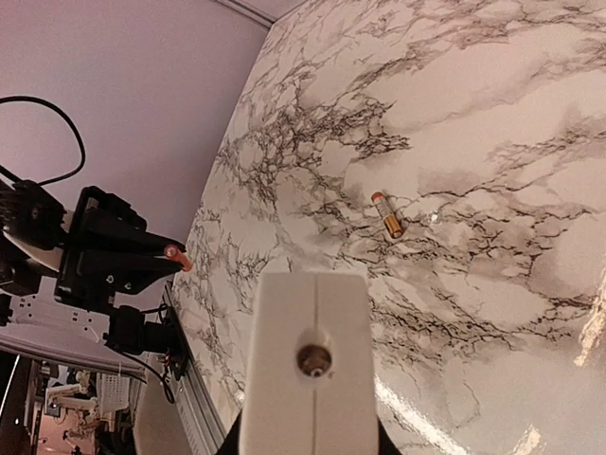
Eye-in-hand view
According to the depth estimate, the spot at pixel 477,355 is 160 mm from the camera.
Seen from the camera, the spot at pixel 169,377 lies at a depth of 597 mm.
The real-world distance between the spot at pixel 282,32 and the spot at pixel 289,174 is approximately 401 mm.
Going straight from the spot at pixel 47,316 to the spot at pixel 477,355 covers 606 mm.
